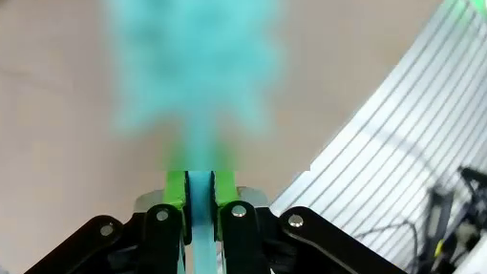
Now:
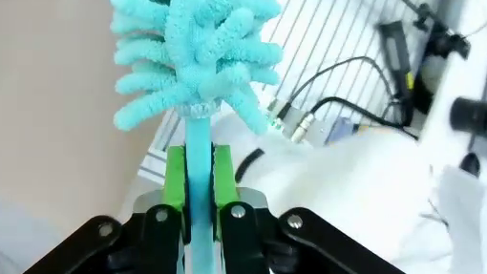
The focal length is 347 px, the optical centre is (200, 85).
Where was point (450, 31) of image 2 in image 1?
out of view
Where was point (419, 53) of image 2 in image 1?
[457, 219]
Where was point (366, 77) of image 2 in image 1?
[399, 238]
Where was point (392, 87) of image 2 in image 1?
[420, 248]
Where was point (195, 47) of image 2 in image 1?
moved
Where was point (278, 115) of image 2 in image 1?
hidden
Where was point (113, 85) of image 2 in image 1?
hidden
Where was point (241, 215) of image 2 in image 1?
on the gripper
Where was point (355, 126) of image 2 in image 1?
out of view
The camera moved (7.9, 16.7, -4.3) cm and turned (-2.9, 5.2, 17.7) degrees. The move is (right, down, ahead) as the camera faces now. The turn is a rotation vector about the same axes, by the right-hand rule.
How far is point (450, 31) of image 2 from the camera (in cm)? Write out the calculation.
Same point in image 1: out of view, so can't triangulate
Depth ≈ 61.2 cm
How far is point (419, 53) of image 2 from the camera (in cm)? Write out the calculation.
Same point in image 1: (457, 219)
Lens distortion: too large to triangulate
Depth ≈ 71.1 cm
